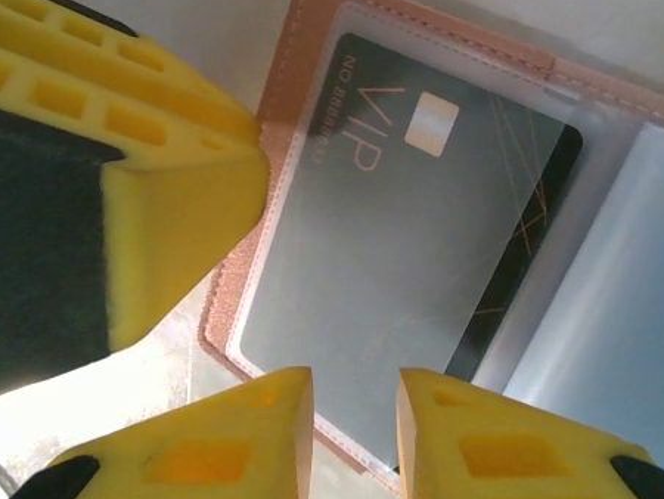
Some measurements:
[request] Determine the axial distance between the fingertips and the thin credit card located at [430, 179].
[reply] 3.5 centimetres
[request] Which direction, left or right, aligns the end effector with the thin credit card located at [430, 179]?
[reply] right
